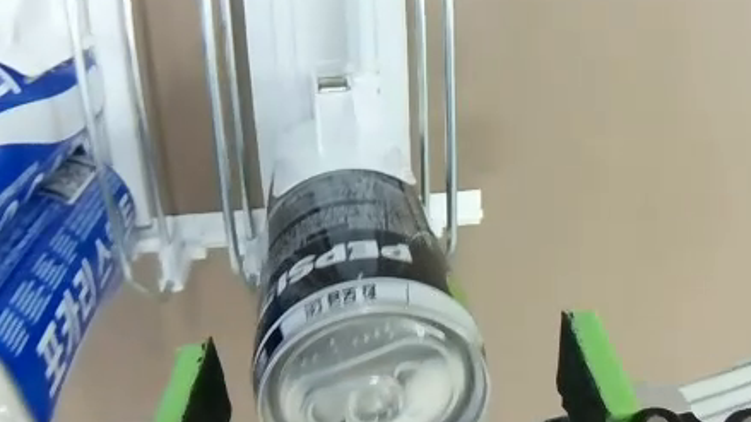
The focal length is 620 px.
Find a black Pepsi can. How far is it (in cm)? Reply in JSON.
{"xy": [348, 270], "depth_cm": 14.0}
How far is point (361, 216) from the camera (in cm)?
16.3
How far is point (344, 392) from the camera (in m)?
0.133
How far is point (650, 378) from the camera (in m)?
0.341
